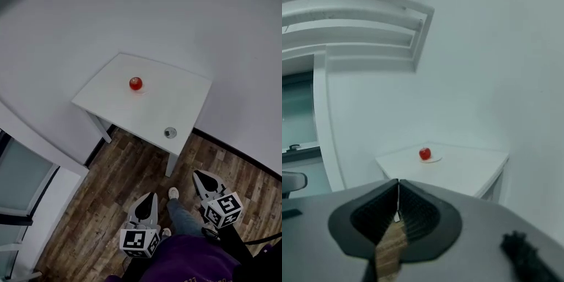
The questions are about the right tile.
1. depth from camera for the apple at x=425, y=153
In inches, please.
Its depth is about 29.0 in.
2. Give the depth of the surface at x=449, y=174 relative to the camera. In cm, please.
The camera is 55.0 cm from the surface at x=449, y=174.
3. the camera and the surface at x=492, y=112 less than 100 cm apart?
Yep
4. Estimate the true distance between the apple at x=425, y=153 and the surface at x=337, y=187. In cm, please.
Straight line: 76.5 cm.
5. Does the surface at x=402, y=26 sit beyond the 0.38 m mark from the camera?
Yep
